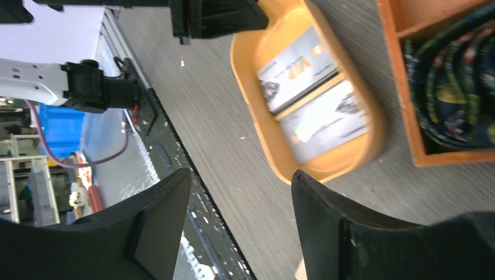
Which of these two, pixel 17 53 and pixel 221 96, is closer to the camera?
pixel 221 96

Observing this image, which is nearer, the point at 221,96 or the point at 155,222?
the point at 155,222

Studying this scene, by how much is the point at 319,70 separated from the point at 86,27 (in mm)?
722

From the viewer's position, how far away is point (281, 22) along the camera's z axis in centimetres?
27.4

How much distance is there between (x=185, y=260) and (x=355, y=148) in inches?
14.60

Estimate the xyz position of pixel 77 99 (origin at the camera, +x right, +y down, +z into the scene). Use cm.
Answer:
(-29.4, -7.8, 44.1)

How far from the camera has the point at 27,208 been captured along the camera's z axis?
3.289 meters

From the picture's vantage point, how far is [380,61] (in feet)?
0.715

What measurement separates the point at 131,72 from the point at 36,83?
0.636 feet

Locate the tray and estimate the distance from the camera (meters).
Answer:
(398,88), 0.168 meters

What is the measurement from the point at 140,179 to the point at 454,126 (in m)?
0.566

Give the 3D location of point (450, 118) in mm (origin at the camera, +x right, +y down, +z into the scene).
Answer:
(118, -14, 143)

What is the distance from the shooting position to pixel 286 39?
0.893ft

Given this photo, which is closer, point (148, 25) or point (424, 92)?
point (424, 92)

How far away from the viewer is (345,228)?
0.070m

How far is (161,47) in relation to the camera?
483 mm

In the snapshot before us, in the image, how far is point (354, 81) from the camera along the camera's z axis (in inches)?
8.43

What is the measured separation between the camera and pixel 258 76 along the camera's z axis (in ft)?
0.963
